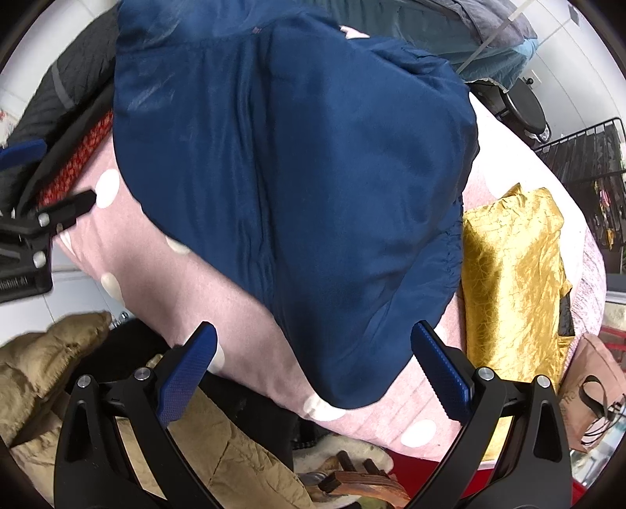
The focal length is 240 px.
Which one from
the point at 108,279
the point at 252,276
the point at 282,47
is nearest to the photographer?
the point at 282,47

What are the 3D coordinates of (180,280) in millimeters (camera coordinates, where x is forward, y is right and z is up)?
(303, -188, -38)

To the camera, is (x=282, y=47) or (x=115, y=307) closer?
(x=282, y=47)

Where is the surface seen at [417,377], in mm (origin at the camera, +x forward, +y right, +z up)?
(318, 167, -197)

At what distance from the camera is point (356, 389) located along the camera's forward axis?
0.653 feet

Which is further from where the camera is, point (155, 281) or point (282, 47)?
point (155, 281)

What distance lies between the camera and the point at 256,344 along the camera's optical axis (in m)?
0.31

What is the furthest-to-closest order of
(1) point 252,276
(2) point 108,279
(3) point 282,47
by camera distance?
(2) point 108,279 > (1) point 252,276 > (3) point 282,47

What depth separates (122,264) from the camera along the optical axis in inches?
11.86

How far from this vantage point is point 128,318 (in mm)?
307

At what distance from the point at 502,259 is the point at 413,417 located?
297 millimetres

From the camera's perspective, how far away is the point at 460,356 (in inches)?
2.93

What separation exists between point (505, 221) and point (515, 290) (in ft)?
0.34

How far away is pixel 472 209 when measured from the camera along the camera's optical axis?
30.2cm

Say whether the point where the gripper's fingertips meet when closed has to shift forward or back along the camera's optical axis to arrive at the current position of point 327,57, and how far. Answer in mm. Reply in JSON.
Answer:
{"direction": "back", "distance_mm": 36}

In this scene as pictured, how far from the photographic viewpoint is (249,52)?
0.10 metres

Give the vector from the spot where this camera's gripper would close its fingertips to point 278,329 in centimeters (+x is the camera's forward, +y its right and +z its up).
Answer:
(17.8, -4.5, -6.4)

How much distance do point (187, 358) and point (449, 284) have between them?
0.943 ft

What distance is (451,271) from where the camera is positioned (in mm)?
264

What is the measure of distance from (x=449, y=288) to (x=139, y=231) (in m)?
0.45

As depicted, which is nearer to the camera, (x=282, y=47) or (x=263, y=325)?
(x=282, y=47)

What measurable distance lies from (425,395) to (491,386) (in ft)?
1.16

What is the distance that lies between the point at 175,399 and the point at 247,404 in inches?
11.32

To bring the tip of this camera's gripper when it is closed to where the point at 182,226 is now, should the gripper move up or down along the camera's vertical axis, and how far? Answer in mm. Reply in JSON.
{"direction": "up", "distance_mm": 61}

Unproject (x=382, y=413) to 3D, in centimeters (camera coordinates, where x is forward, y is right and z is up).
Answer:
(31.4, 11.5, -25.9)

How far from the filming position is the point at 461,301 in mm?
318

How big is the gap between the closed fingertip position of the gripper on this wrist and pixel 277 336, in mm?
199
